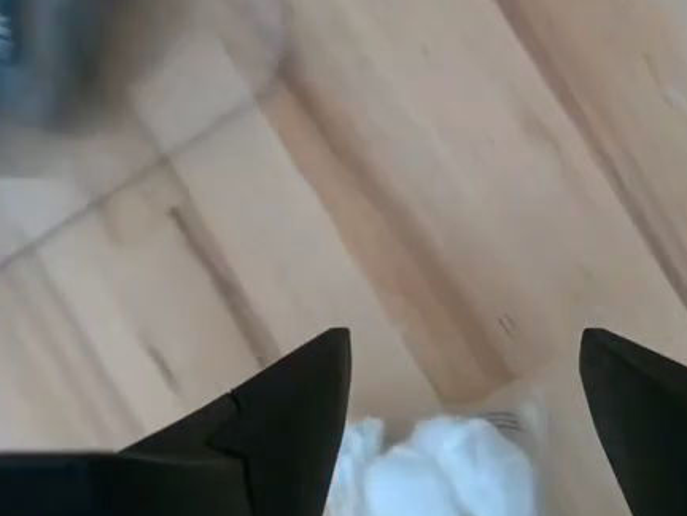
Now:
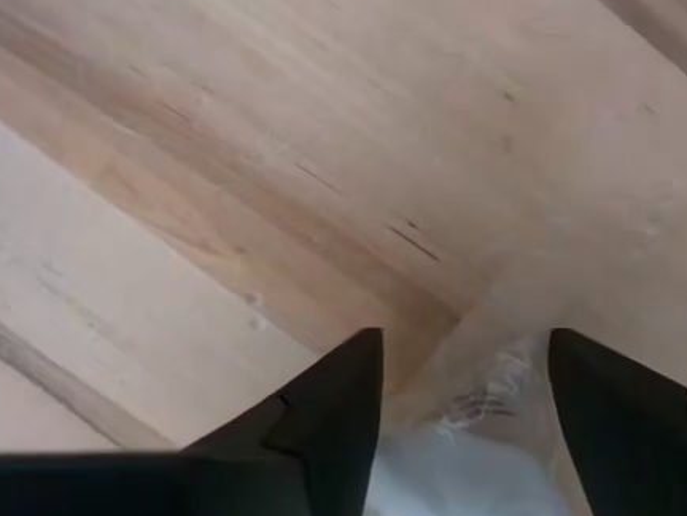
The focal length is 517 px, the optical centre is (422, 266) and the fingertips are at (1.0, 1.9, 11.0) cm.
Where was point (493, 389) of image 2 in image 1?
[519, 411]
